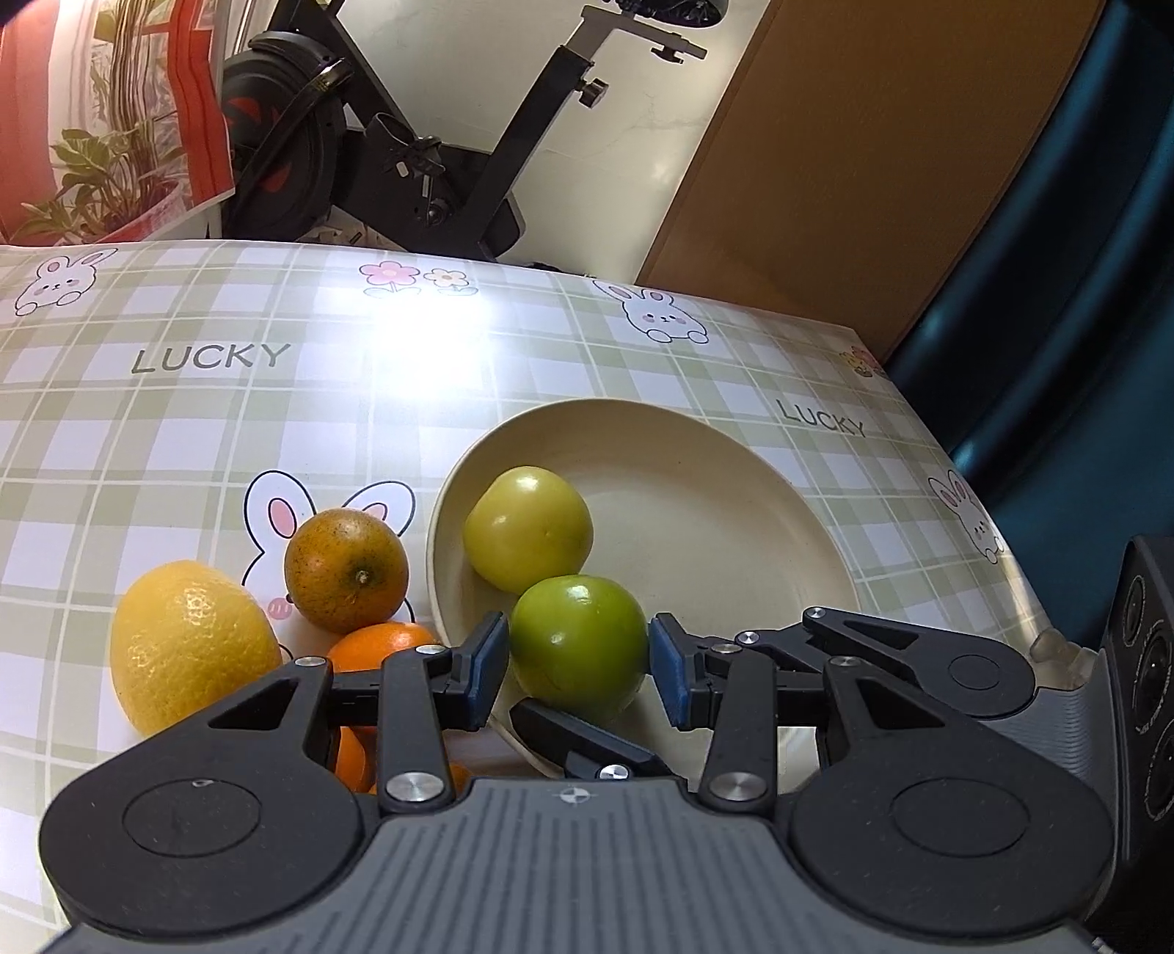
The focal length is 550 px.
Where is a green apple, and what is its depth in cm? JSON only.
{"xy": [577, 630], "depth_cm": 14.3}
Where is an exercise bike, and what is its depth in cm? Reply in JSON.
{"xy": [438, 197], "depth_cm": 83.9}
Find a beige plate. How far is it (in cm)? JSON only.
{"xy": [698, 525], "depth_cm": 26.0}
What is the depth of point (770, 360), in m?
0.407
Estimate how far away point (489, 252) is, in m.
0.948
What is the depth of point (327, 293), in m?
0.293
